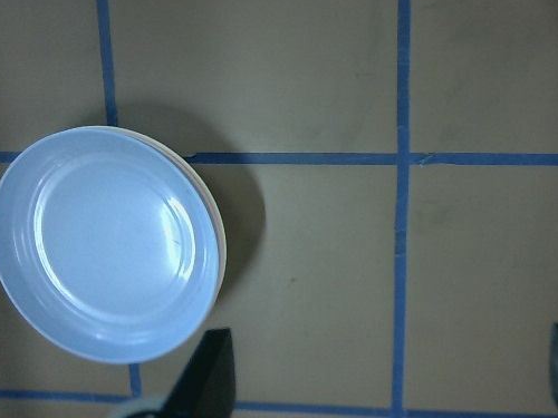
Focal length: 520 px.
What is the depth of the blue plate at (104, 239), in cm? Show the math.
True size ~ 20.3 cm
Opposite edges: (21, 153), (187, 337)
Apparent size = sqrt((187 - 21)**2 + (337 - 153)**2) = 248 px
Distance from the camera = focal length * true size / apparent size = 520 * 20.3 / 248 = 42.6 cm
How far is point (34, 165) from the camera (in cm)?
43.0
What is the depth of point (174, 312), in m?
0.46
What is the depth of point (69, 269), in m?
0.46
